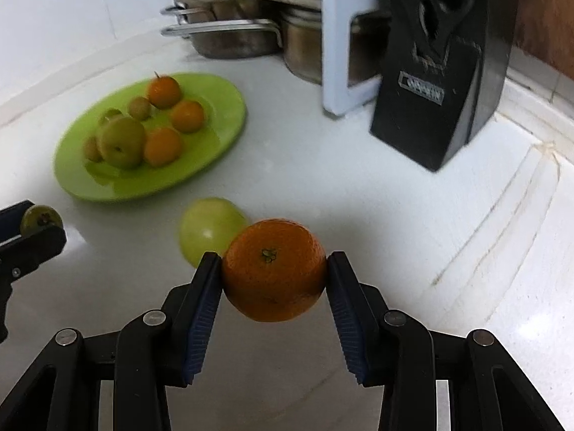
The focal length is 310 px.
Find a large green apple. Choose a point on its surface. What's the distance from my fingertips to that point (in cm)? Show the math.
Where the fingertips would meet: pixel (276, 261), depth ≈ 12.9 cm
Large green apple: pixel (212, 224), depth ≈ 18.0 cm
Forward = object depth - fingertip depth = 18.0 - 12.9 = 5.1 cm
Right of the fingertips ≈ -3.7 cm
Down from the fingertips ≈ -0.8 cm
Distance = √(forward² + right² + down²) = √(5.1² + (-3.7)² + (-0.8)²) = 6.4 cm
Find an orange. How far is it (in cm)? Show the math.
Pixel: (273, 266)
Edge pixels: (222, 270), (325, 270)
Apparent span = 325 - 222 = 103 px
True span ≈ 3.8 cm
Distance from the camera = focal length × true span / apparent span = 310 × 3.8 / 103 = 11.4 cm
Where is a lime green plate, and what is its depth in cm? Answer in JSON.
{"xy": [89, 181], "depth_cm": 25.9}
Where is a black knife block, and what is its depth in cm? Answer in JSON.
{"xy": [432, 108], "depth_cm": 22.4}
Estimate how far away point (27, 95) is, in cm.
41.7
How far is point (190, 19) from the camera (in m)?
0.418
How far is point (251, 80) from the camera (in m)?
0.397
